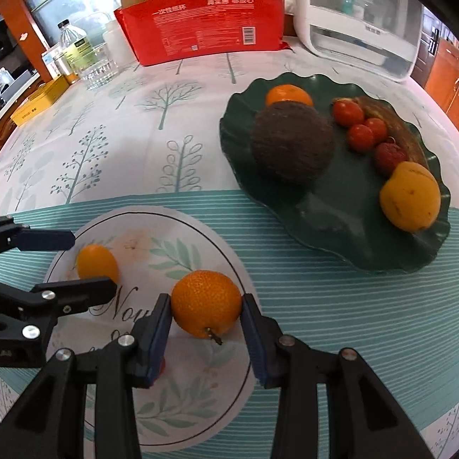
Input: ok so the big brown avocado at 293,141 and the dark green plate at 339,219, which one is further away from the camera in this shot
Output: The dark green plate.
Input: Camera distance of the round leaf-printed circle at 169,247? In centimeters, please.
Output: About 15.9 cm.
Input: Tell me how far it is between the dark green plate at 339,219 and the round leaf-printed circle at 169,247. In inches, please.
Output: About 5.1 in.
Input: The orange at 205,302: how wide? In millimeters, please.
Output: About 38 mm.
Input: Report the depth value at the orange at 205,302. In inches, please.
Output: About 4.1 in.
